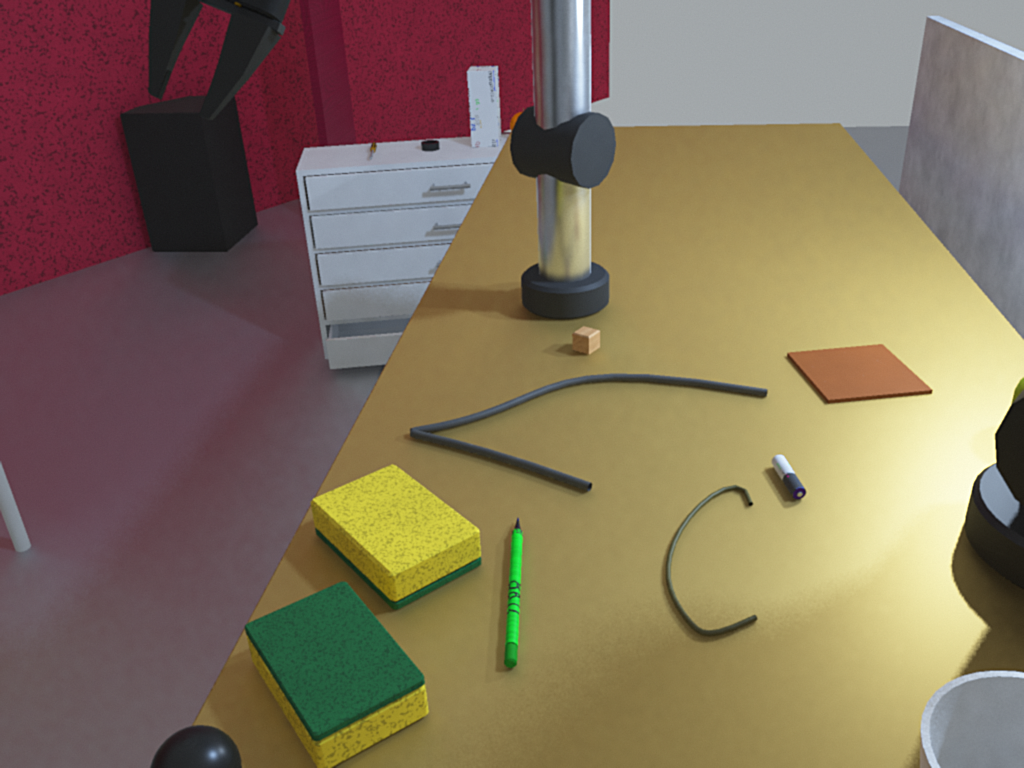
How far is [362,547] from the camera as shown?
58.1 centimetres

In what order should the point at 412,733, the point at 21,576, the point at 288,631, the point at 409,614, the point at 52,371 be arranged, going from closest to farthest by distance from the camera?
the point at 412,733 < the point at 288,631 < the point at 409,614 < the point at 21,576 < the point at 52,371

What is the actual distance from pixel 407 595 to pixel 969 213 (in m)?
1.143

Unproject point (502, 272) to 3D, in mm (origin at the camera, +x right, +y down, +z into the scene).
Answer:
(-11, -131, 1075)

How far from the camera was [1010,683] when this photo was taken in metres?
0.381

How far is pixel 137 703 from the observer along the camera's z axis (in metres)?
1.455

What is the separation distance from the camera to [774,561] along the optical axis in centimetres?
59.7

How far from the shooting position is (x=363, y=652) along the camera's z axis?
0.501 metres

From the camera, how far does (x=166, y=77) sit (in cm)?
59.8

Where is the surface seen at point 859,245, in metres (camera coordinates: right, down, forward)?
(0.420, -0.167, 1.104)

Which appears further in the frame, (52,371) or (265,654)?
(52,371)

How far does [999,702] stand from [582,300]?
23.98 inches

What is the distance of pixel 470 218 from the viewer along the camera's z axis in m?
1.261

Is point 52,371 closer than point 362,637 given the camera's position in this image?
No

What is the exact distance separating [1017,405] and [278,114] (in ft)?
11.839

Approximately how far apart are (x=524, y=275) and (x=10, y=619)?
1.257 metres

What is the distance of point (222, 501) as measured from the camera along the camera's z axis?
76.44 inches
